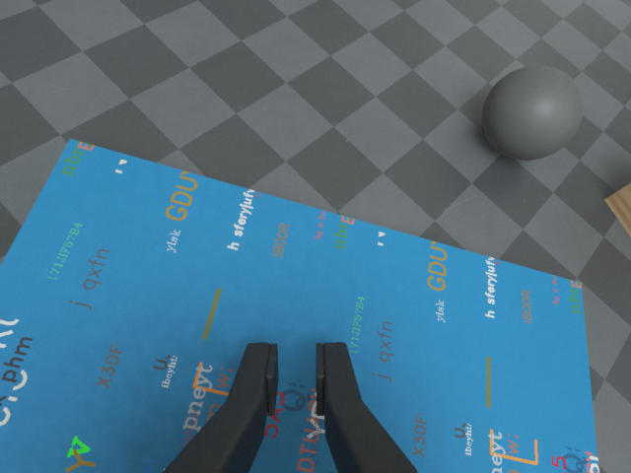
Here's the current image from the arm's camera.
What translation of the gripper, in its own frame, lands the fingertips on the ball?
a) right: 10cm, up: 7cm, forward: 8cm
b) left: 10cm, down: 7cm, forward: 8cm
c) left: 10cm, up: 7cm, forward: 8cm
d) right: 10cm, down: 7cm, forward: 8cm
a
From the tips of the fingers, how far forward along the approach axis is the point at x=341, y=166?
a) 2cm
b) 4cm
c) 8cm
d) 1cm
c
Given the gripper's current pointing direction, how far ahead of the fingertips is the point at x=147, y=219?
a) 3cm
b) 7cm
a
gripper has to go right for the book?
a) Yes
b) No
b
